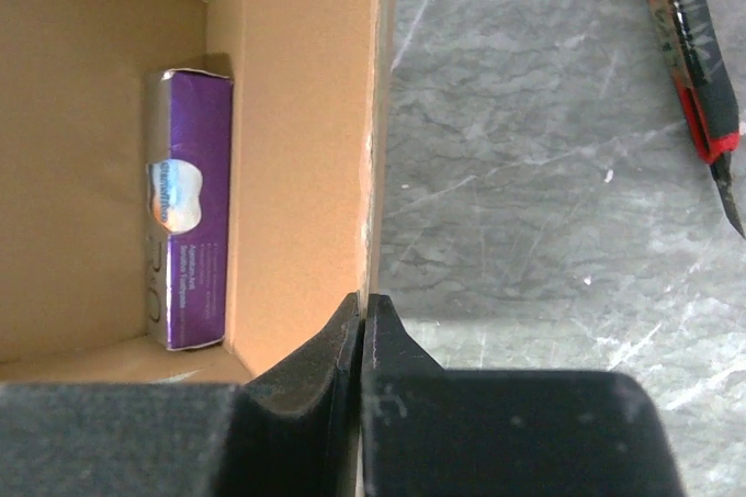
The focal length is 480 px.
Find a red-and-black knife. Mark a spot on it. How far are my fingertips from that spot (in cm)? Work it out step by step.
Where the fingertips would meet: pixel (369, 303), depth ≈ 14.9 cm
Red-and-black knife: pixel (713, 144), depth ≈ 25.6 cm
Forward = object depth - fingertip depth = 25.6 - 14.9 = 10.7 cm
Right of the fingertips ≈ 18.2 cm
Down from the fingertips ≈ -7.2 cm
Distance = √(forward² + right² + down²) = √(10.7² + 18.2² + (-7.2)²) = 22.3 cm
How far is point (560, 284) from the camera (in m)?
0.31
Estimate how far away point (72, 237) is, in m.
0.29
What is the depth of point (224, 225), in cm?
31.4
